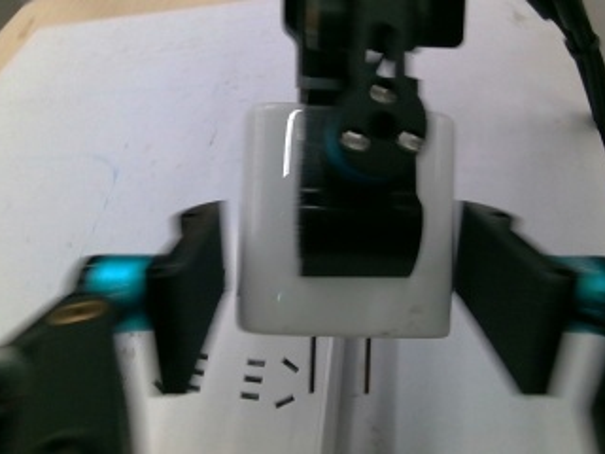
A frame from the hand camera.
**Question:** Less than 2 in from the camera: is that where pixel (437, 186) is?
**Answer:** Nope.

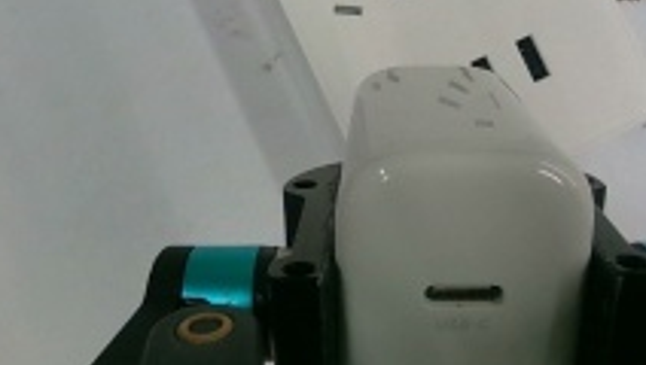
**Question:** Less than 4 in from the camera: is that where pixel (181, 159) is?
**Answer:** Nope.

